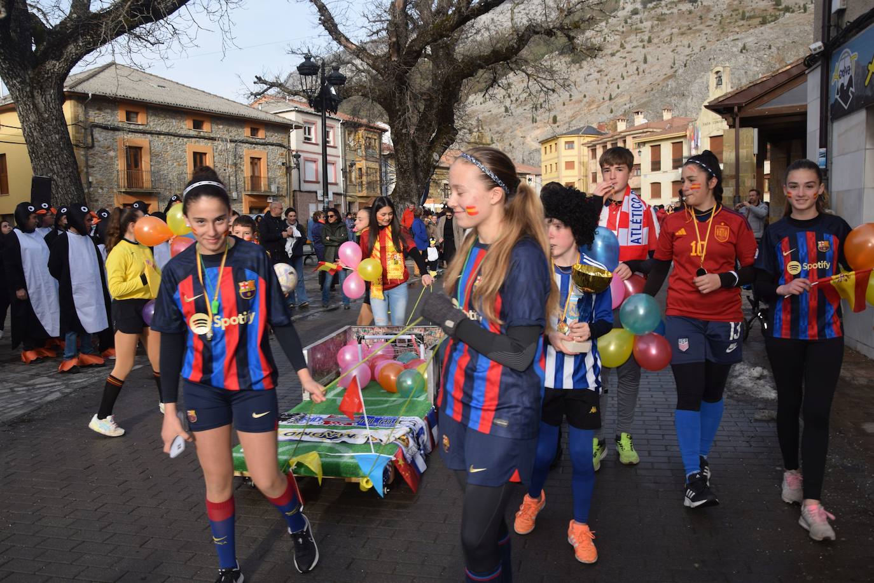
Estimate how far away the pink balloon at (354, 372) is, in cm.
639.5
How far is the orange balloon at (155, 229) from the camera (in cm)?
562.1
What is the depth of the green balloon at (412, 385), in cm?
585.9
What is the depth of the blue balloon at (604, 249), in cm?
403.1
